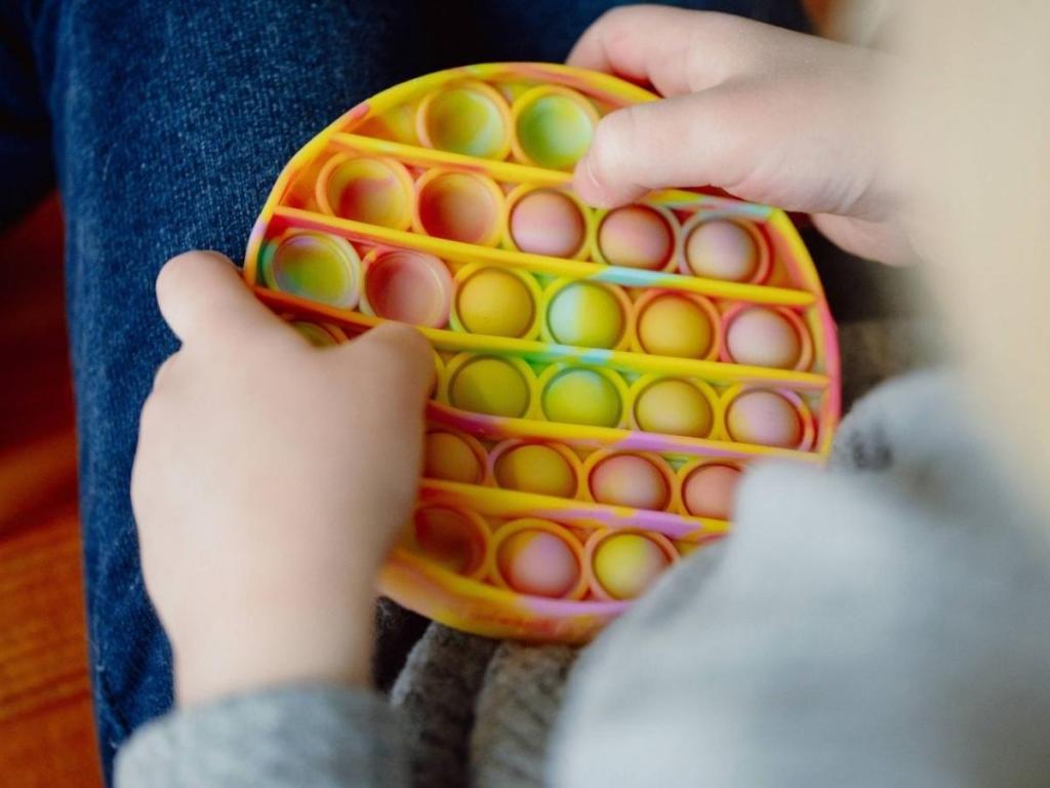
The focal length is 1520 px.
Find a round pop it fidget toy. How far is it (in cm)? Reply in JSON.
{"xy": [552, 341], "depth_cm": 31.7}
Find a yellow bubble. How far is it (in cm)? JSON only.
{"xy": [467, 122], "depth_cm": 32.6}
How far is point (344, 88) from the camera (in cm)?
33.5
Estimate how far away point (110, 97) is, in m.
0.340
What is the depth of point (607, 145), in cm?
30.7
